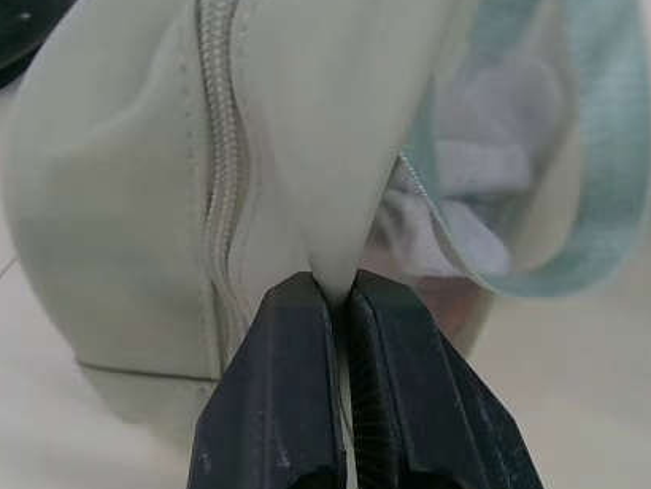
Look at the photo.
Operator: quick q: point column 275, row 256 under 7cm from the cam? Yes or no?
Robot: No.
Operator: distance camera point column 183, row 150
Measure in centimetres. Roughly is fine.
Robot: Roughly 11cm.
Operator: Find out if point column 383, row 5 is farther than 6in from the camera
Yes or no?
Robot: No.
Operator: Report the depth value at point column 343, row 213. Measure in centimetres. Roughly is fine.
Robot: Roughly 9cm.
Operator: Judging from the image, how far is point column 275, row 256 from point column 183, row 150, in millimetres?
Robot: Roughly 24mm.
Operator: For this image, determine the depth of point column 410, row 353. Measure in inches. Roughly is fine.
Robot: Roughly 3in.
